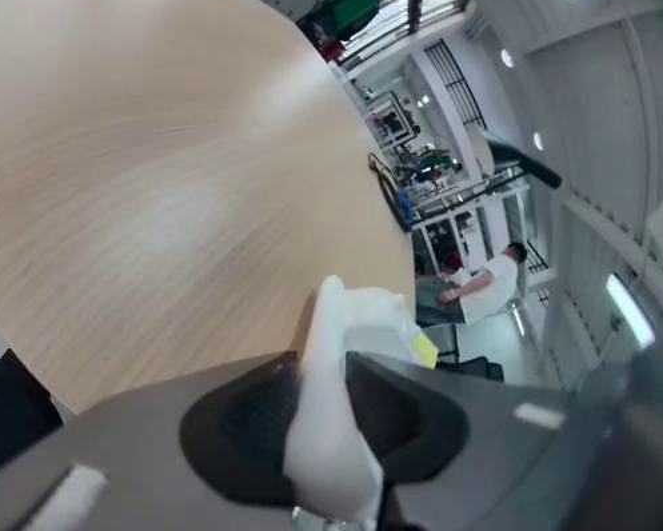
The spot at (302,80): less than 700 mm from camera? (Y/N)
Y
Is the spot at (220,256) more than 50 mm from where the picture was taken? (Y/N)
Y
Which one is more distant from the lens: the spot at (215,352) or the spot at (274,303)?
the spot at (274,303)
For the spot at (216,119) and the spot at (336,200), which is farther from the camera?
the spot at (336,200)
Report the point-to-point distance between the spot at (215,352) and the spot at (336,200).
216 mm
